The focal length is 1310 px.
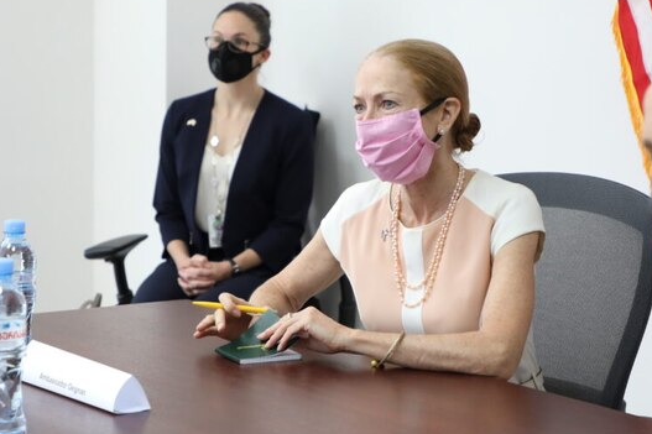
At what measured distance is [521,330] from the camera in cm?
232

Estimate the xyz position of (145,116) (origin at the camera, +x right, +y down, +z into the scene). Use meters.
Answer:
(-0.70, -0.39, 5.05)

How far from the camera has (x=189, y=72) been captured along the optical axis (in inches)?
192

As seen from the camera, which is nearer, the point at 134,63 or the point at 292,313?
the point at 292,313

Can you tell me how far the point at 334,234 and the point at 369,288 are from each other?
0.16 meters

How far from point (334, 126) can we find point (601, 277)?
2.13 meters

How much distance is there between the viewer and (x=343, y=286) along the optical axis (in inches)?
158

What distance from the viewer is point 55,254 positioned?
5.38 metres

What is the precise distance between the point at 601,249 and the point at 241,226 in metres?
2.04

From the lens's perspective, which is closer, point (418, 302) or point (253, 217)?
point (418, 302)

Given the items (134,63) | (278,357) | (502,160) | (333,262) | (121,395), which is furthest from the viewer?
(134,63)

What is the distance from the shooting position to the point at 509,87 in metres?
3.76

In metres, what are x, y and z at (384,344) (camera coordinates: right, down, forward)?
(0.10, 0.22, 2.29)

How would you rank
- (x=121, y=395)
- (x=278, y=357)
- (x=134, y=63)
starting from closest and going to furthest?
1. (x=121, y=395)
2. (x=278, y=357)
3. (x=134, y=63)

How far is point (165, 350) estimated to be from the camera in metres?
2.39

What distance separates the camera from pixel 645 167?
3.16m

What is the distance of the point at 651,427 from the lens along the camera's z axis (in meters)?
1.93

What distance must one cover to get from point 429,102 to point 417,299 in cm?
40

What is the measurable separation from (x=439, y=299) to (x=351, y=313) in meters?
1.36

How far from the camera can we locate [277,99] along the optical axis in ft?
14.5

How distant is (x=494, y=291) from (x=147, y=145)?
113 inches

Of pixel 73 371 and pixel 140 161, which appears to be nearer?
pixel 73 371

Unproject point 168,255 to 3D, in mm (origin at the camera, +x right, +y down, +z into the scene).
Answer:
(-535, 130, 4465)
